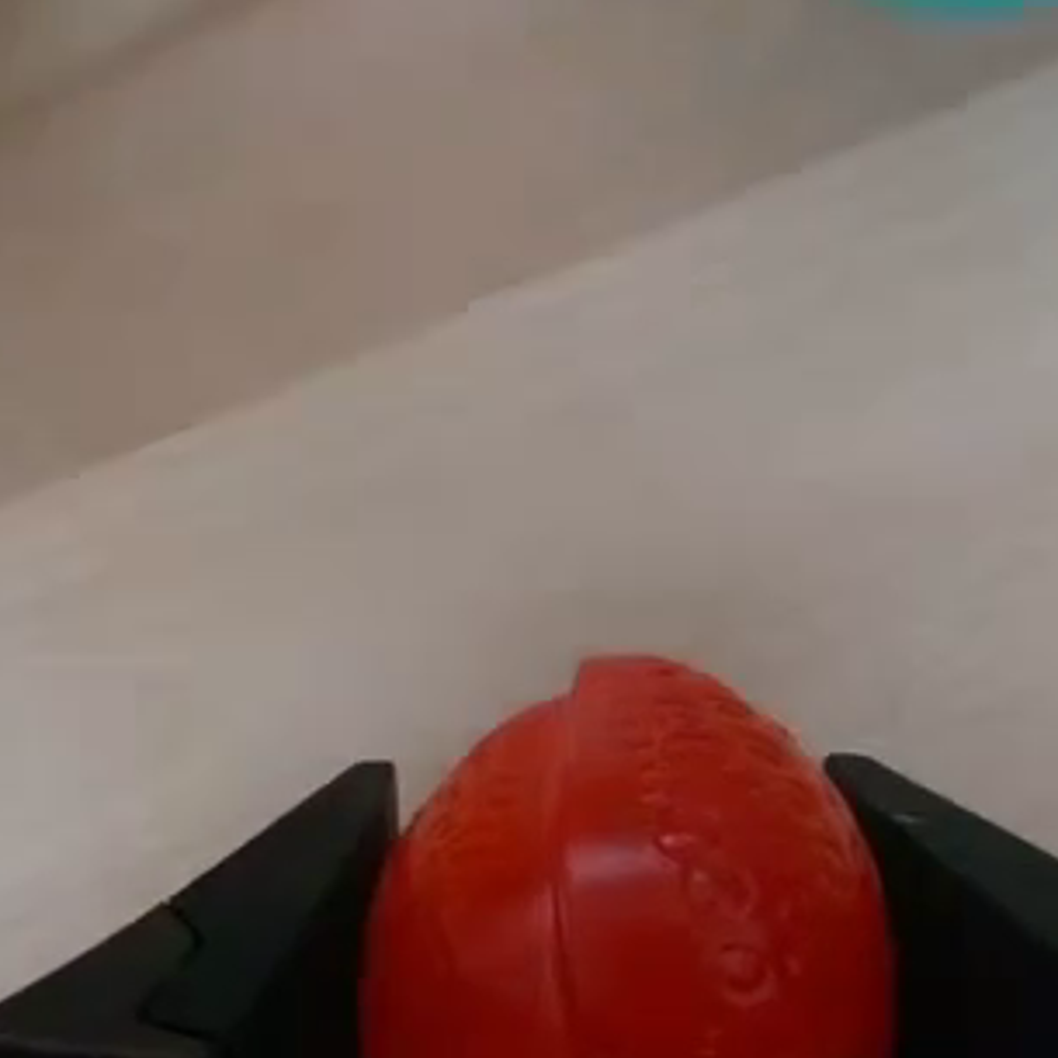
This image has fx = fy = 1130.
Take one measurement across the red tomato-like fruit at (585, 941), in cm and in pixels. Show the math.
True span ≈ 3.7 cm
Endpoints: (368, 946), (884, 936)
Span in the image = sqrt((884 - 368)^2 + (946 - 936)^2) = 516 px
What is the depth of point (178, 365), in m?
0.14
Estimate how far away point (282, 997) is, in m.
0.07
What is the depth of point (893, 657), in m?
0.13
